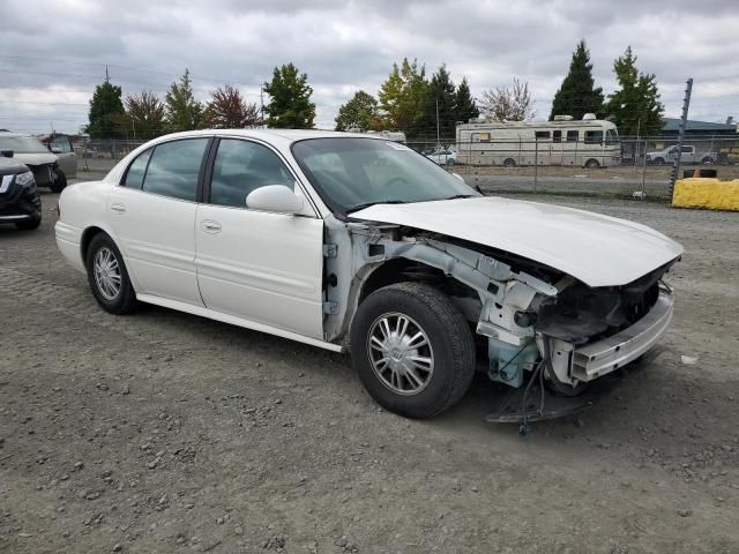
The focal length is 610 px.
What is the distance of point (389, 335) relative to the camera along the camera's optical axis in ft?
10.8

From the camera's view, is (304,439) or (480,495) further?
(304,439)

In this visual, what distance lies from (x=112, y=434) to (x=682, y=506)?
275cm

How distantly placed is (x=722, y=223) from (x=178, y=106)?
42573mm

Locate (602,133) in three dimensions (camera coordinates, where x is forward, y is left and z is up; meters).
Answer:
(30.56, -11.57, 7.15)

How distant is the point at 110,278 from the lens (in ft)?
16.7

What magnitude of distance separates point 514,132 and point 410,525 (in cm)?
3243

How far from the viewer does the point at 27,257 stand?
25.5 ft

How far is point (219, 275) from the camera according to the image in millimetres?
4125

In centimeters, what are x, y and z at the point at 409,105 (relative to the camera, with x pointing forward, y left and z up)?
(4734, -307, 1321)

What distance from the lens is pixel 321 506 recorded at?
262cm

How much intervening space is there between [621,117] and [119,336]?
45.1 meters

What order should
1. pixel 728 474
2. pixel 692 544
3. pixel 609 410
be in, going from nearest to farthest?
pixel 692 544, pixel 728 474, pixel 609 410

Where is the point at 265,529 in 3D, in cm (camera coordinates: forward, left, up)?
(246, 42, -101)

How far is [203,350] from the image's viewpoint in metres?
4.45

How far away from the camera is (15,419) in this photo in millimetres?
3373

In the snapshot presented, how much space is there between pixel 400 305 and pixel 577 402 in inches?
40.0

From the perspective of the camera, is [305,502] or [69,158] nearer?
[305,502]

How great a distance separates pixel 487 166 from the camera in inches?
1169

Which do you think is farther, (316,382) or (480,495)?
(316,382)

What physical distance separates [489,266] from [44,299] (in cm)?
458

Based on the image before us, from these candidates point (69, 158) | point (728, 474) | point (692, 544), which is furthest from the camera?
point (69, 158)

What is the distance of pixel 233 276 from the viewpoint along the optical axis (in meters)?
4.04
